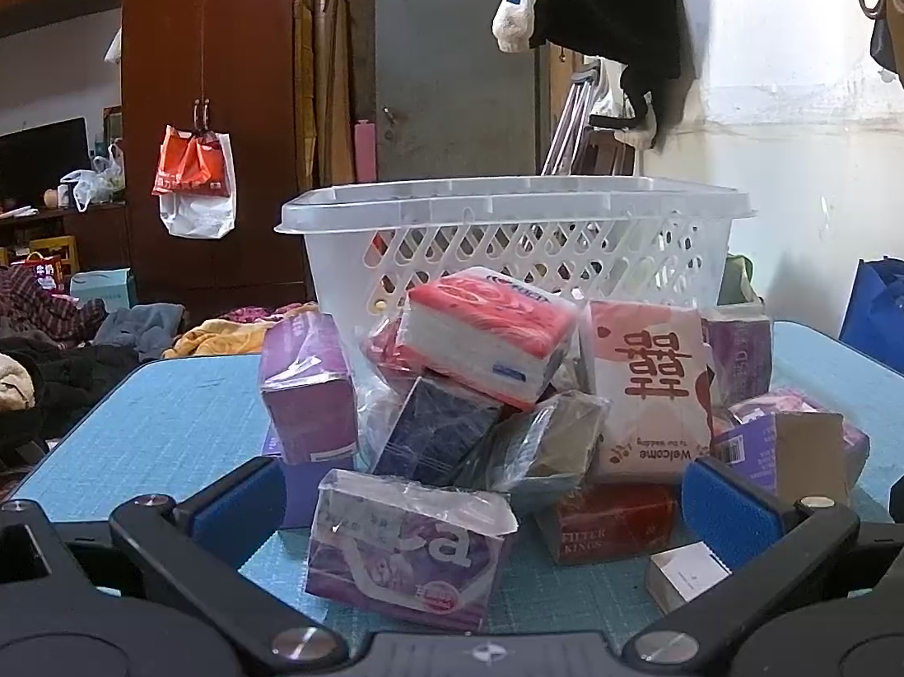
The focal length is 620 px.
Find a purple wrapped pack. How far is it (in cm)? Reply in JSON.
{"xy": [402, 550], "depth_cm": 18.6}
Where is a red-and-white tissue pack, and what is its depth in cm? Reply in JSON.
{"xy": [484, 332], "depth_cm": 20.9}
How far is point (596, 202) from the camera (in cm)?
31.9
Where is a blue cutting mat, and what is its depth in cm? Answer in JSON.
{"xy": [171, 398], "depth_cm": 39.1}
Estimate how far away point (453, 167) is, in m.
2.789
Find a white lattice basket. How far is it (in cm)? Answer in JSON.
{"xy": [517, 234], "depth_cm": 32.2}
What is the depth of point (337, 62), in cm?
258.3
